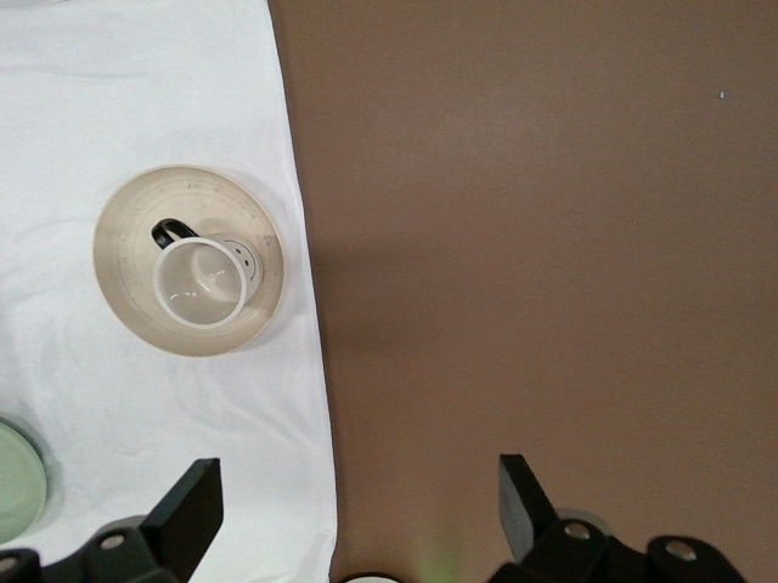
Width across the plate at (192, 194), please. [cm] A rough figure will do.
23 cm
Find the real distance, not the image one, between the plate at (192, 194) and the cup at (207, 276). [cm] A rough figure will do.
They're about 10 cm apart.
